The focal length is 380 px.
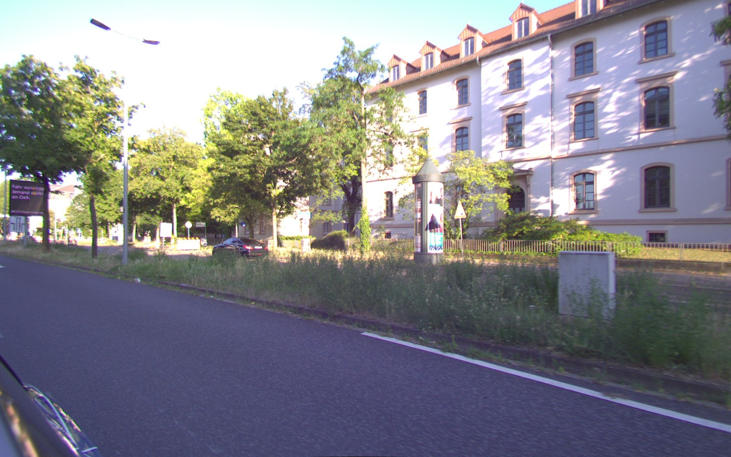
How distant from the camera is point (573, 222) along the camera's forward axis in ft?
62.2

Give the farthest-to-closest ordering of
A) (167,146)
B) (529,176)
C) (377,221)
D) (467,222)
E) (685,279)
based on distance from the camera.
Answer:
(167,146) → (377,221) → (467,222) → (529,176) → (685,279)

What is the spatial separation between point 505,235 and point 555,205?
16.7ft

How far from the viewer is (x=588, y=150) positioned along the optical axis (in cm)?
2230

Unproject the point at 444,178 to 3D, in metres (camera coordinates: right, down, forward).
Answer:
(4.25, -2.41, 19.19)

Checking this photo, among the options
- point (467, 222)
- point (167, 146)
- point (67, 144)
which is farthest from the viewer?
point (167, 146)

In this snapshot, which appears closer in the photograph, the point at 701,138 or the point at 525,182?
the point at 701,138

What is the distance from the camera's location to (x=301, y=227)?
46968mm

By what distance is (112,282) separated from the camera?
1147cm

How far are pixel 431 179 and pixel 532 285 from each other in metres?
12.9

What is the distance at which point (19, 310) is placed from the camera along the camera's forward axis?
7.33 meters

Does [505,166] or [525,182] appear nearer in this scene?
[505,166]

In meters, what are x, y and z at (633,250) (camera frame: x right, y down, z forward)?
(12.50, 1.03, 17.35)

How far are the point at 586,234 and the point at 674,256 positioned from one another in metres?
3.49

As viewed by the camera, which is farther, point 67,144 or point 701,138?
point 701,138

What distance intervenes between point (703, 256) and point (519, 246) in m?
7.35

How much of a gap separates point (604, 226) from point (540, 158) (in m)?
5.32

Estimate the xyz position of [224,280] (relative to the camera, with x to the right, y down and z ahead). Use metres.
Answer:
(-3.37, 1.30, 9.46)

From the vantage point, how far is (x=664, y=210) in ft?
65.4

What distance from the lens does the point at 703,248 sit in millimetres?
17468

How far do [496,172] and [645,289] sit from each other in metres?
19.5

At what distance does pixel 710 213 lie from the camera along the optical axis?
61.5 ft

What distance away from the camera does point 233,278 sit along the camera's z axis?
990cm
